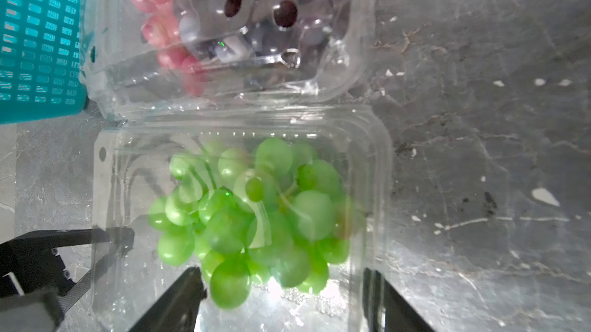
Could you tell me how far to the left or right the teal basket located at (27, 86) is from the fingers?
26.4 centimeters to the left

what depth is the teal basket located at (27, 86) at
approximately 23.2 centimeters

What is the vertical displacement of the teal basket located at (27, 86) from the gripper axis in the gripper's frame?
3.8 centimeters up

